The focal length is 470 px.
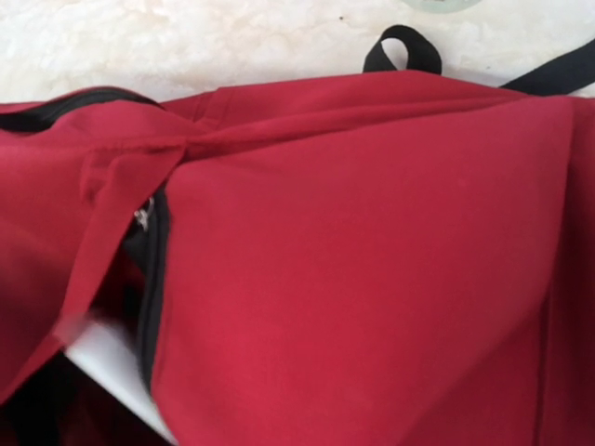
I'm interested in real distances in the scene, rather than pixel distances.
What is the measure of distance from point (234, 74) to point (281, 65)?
3.5cm

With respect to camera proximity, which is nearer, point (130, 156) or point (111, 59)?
point (130, 156)

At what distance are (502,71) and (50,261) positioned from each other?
278mm

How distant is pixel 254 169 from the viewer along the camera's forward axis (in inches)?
5.67

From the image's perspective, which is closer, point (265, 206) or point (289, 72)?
point (265, 206)

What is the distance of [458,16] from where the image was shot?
0.988 ft

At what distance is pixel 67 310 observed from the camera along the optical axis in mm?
144

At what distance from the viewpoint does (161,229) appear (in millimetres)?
132

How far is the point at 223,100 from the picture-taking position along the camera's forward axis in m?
0.24

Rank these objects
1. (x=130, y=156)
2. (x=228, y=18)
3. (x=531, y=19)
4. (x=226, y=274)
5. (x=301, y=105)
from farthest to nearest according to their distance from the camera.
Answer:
(x=228, y=18), (x=531, y=19), (x=301, y=105), (x=130, y=156), (x=226, y=274)

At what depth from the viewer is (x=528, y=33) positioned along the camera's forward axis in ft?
0.93

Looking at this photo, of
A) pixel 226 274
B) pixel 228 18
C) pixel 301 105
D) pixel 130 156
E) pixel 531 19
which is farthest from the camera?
pixel 228 18

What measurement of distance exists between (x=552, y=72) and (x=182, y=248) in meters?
0.26

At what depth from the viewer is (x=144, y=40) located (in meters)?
0.37

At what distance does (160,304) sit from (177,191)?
1.41 inches

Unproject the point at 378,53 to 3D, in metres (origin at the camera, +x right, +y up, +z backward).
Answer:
(0.050, 0.098, -0.264)

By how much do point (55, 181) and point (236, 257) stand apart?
101 mm

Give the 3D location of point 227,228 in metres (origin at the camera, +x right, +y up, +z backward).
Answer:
(-0.018, -0.001, -0.127)

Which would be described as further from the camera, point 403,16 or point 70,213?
point 403,16

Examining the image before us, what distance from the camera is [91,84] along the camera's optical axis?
0.37 m

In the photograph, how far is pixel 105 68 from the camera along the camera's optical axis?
37.0 cm

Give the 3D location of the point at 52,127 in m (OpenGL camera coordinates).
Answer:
(-0.107, 0.043, -0.196)

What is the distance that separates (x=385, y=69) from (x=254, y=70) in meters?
0.10
